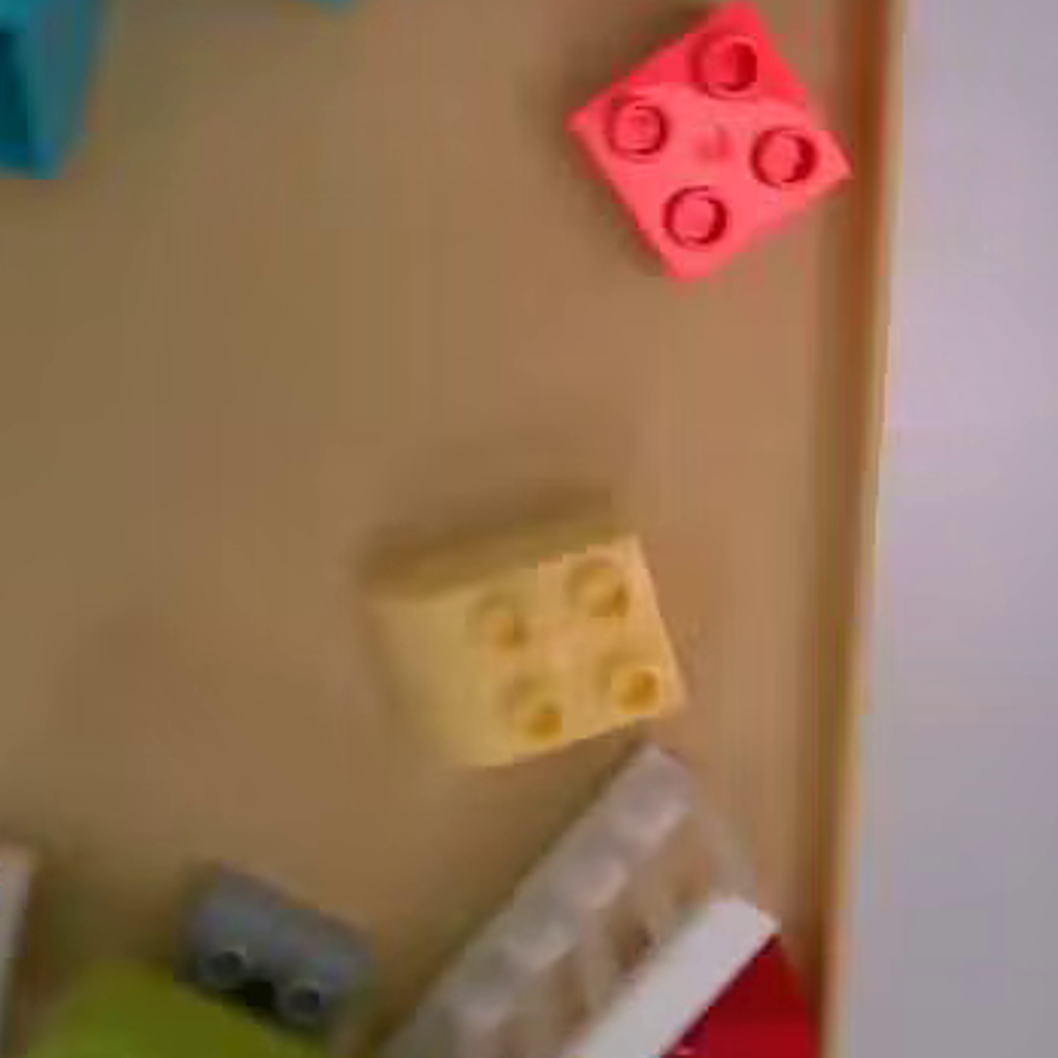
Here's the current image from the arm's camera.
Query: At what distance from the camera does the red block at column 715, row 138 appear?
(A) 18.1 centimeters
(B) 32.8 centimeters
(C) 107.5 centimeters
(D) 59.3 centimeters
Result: (A) 18.1 centimeters
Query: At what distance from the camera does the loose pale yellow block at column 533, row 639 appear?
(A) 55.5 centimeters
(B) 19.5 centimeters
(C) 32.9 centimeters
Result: (B) 19.5 centimeters
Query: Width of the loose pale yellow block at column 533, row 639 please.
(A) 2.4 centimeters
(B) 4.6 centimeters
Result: (B) 4.6 centimeters
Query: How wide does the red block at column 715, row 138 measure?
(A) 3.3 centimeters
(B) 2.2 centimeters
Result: (A) 3.3 centimeters
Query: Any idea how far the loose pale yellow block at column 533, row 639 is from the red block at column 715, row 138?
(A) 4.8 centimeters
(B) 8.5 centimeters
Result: (B) 8.5 centimeters
